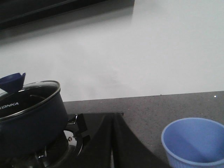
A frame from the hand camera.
Is the small pale blue cup at <194, 143> less than 300 millimetres away from where the picture was taken? Answer yes or no. -> yes
What's the distance to the spot at <85, 39> from the camera position? Roughly is fine. Spell it out. -> five hundred forty-seven millimetres
please estimate depth for the spot at <155, 114>
Roughly is fine. Spell it out. -> four hundred sixty-seven millimetres
Less than 900 millimetres from the camera: is that where the spot at <186, 58> is? Answer yes or no. -> yes
Estimate the distance from the camera to the spot at <84, 52>. Roughly is fine. Spell it out. -> five hundred sixty-six millimetres
Of the spot at <186, 116> and the spot at <172, 90>, which one is farther from the camera? -> the spot at <172, 90>
